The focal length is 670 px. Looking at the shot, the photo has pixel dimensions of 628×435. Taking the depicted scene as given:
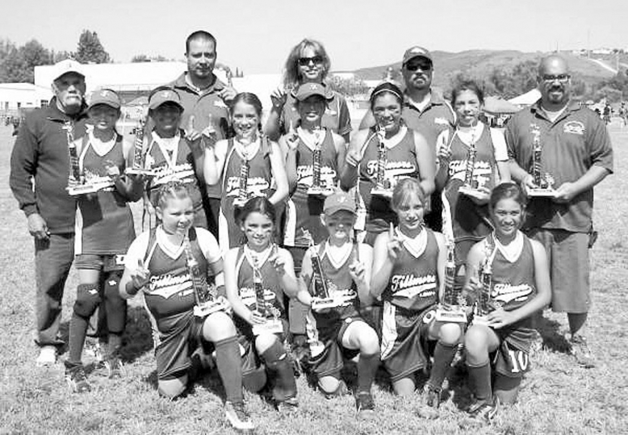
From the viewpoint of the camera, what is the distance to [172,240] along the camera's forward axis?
16.6 ft

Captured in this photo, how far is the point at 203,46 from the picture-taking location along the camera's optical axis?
6.21 meters

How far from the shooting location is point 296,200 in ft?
19.1

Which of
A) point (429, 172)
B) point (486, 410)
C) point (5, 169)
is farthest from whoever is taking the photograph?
point (5, 169)

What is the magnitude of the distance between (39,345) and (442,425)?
3.65 m

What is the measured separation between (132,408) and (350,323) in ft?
5.72

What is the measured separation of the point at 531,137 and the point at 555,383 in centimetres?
210

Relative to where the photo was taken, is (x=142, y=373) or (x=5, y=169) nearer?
(x=142, y=373)

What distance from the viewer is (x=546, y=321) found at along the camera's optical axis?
7.05 m

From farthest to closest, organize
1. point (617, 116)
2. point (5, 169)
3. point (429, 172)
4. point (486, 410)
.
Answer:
point (617, 116) → point (5, 169) → point (429, 172) → point (486, 410)

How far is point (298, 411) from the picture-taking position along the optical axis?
16.0 feet

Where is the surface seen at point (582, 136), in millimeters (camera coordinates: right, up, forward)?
(2322, 700, 5785)

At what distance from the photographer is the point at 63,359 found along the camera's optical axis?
19.6ft

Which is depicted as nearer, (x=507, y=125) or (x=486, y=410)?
(x=486, y=410)

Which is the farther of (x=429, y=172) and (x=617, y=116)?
(x=617, y=116)

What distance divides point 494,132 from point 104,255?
3485 mm

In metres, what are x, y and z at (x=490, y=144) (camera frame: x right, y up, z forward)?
(1.49, 0.61, 5.63)

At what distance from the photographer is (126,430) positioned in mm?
4621

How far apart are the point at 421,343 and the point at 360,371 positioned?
1.94ft

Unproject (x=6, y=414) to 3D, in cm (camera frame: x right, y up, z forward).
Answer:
(-219, -140, 477)

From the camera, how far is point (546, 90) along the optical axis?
5855mm

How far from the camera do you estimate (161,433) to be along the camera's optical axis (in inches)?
181

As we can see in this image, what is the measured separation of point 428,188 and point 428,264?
74cm
